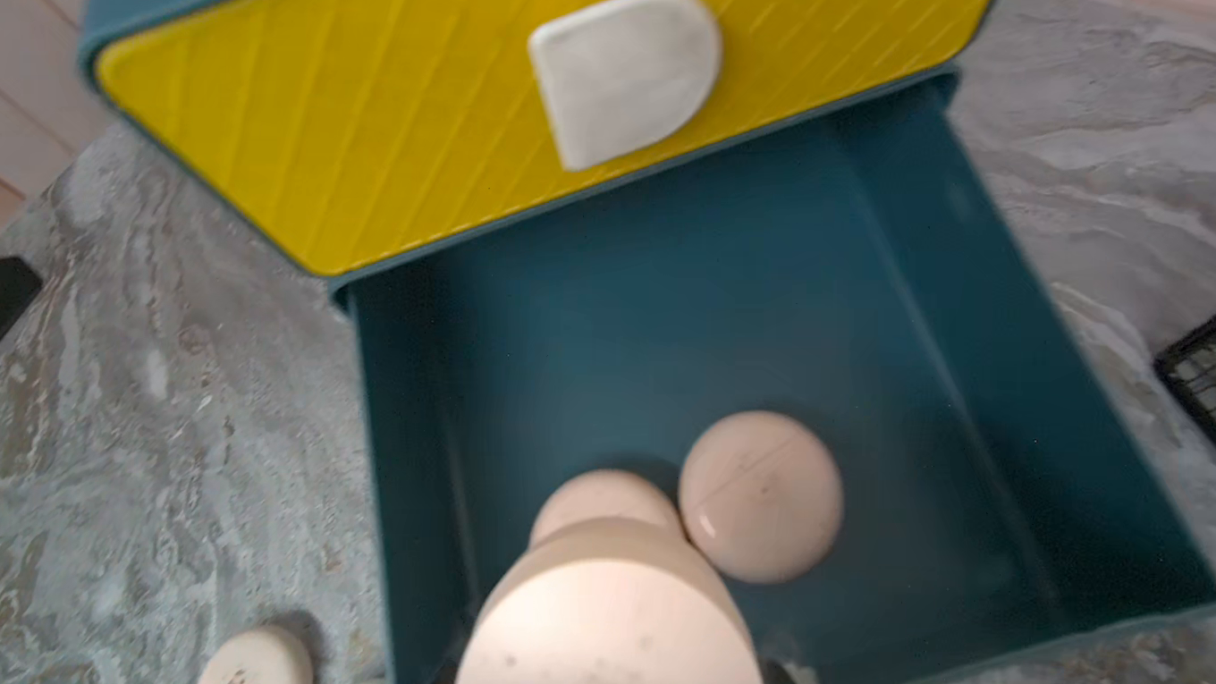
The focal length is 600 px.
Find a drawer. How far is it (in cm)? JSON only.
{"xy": [336, 84], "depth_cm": 11.3}
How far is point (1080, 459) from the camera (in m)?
0.157
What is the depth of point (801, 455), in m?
0.181
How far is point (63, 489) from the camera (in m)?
0.331
